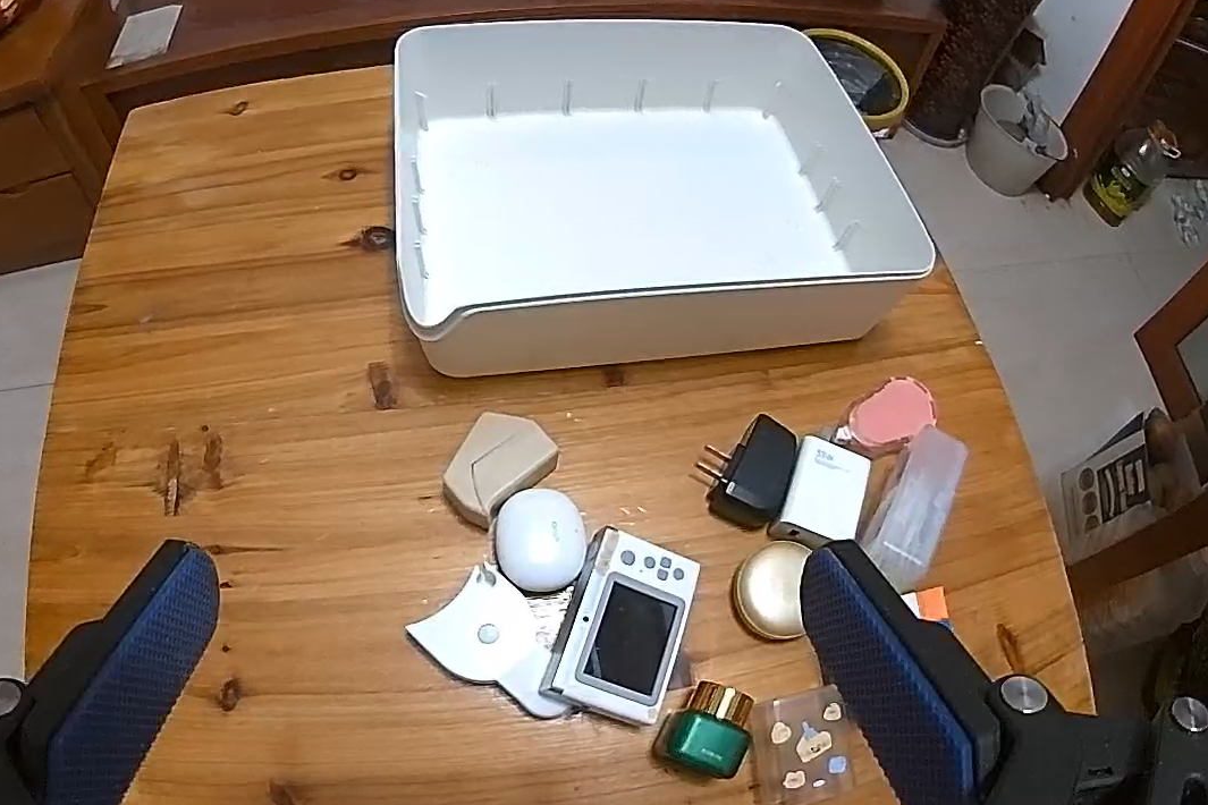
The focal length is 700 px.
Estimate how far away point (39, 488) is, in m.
0.36
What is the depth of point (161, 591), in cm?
9.0
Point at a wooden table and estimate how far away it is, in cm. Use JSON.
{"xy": [230, 316], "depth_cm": 42.3}
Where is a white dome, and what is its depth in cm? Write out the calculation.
Pixel: (539, 540)
Opposite edges: (522, 490), (557, 592)
Span in the image = √((557 − 522)² + (592 − 490)²) = 108 px
True span ≈ 5.4 cm
Depth = focal length × true span ÷ span in the image = 700 × 5.4 ÷ 108 = 35.0 cm
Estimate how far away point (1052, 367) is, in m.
1.13
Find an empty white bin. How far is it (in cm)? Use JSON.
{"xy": [741, 316], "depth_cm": 36.0}
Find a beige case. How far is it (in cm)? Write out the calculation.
Pixel: (499, 466)
Opposite edges: (452, 507), (536, 423)
Span in the image = √((536 − 452)² + (507 − 423)²) = 119 px
True span ≈ 6.3 cm
Depth = focal length × true span ÷ span in the image = 700 × 6.3 ÷ 119 = 37.1 cm
